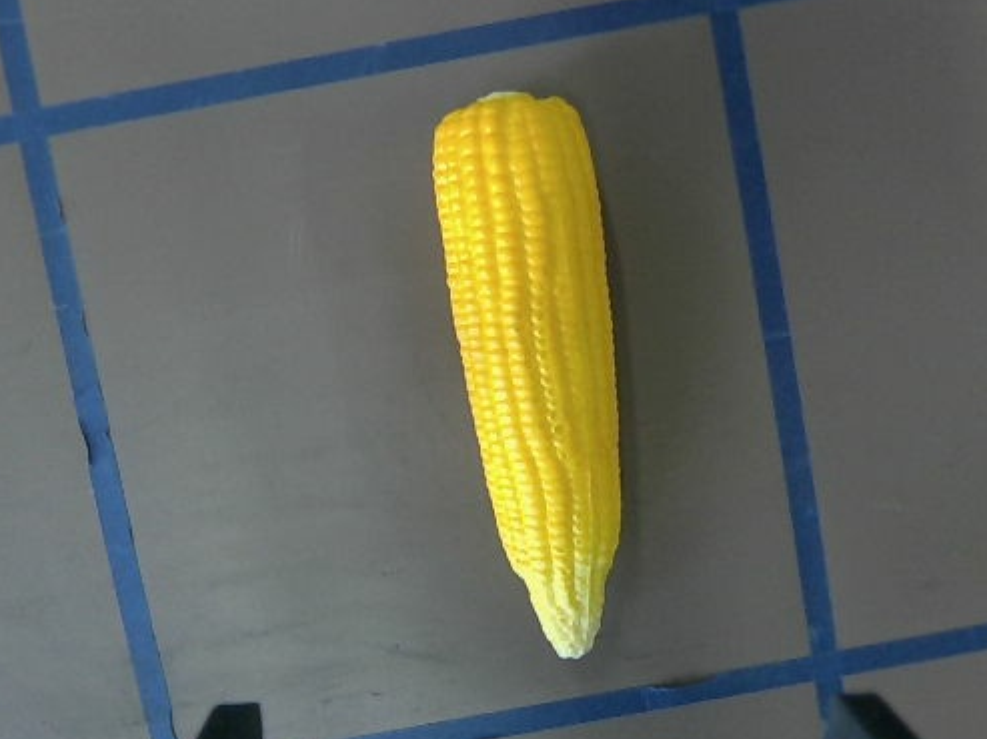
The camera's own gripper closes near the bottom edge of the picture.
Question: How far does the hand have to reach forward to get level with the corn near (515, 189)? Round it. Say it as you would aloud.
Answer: Twelve centimetres

